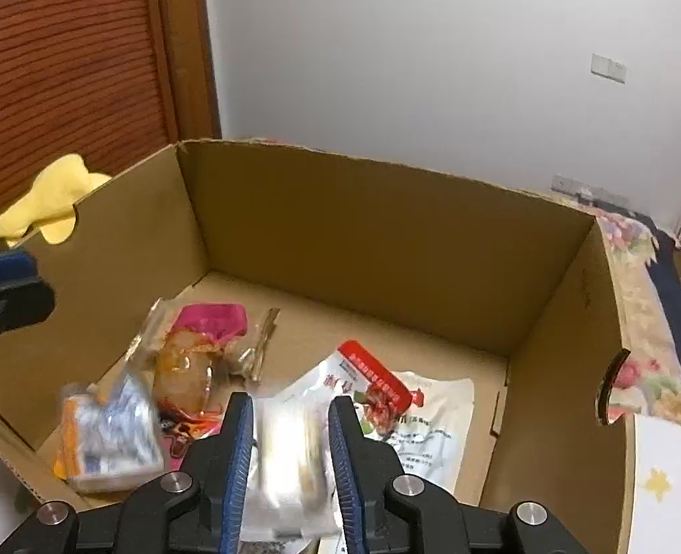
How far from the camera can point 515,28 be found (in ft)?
4.571

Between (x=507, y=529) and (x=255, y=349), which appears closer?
(x=507, y=529)

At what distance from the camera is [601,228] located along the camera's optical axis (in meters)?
0.188

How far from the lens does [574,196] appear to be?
171.9cm

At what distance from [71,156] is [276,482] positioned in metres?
0.712

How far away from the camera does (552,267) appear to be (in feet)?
0.740

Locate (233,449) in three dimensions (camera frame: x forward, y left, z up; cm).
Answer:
(8.6, 2.4, -4.0)

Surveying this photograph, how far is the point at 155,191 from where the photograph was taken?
28.0cm

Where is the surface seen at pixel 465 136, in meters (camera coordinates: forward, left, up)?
(1.788, -0.596, 0.655)

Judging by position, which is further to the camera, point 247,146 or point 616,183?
point 616,183

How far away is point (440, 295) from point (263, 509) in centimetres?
20.4

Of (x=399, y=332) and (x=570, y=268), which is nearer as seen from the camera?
(x=570, y=268)

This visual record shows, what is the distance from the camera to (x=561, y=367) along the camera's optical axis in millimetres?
177

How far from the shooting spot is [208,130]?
2.016 m

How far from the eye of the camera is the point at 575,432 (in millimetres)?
133

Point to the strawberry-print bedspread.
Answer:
(679, 471)

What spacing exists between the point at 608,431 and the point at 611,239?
43.36 inches

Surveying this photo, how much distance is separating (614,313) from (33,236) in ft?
0.986
